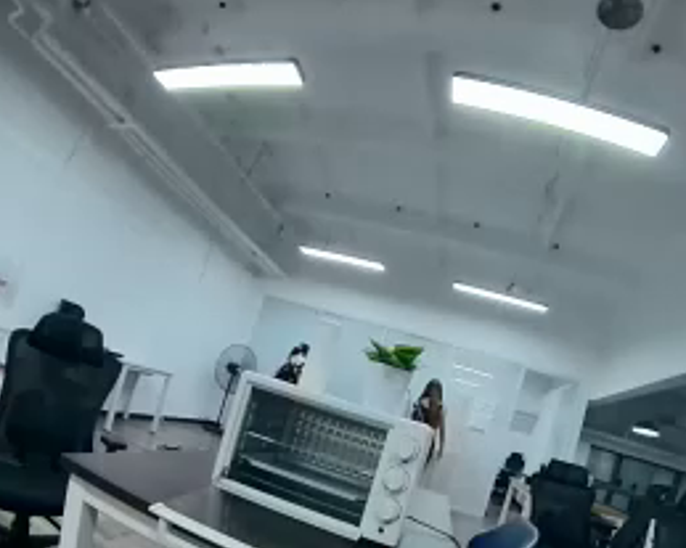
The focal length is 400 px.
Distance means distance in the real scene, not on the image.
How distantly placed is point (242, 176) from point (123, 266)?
1634 millimetres

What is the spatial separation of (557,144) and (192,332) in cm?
472.6

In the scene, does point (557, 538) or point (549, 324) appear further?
point (549, 324)

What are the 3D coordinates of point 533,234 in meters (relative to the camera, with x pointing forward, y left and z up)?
(4.610, -2.254, 0.566)

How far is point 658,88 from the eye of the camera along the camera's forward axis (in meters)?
2.302

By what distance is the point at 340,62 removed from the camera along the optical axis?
11.382ft

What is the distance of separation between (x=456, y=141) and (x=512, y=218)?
1272mm

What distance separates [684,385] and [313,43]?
457.5 centimetres

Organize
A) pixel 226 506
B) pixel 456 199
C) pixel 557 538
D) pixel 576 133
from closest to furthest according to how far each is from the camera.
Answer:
pixel 226 506, pixel 557 538, pixel 576 133, pixel 456 199

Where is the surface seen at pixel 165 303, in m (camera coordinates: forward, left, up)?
(4.854, 2.165, -0.280)

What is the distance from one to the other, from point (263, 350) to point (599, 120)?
5.013 m

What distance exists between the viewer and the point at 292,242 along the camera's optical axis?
246.31 inches

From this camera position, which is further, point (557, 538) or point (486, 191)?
point (486, 191)

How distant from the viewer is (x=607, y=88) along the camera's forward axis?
254.4cm

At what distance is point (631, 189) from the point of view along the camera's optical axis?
3.198m

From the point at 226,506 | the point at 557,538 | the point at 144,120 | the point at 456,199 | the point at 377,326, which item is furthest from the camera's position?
the point at 377,326

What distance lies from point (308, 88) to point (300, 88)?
0.312ft

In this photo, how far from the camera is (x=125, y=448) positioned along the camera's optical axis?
1.260 metres

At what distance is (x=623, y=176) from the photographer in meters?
3.125

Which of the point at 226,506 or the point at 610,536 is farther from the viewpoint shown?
the point at 610,536

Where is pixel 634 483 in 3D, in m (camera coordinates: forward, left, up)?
(3.677, -3.635, -2.413)

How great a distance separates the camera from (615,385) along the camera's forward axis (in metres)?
4.028

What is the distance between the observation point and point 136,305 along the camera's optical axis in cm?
445.5
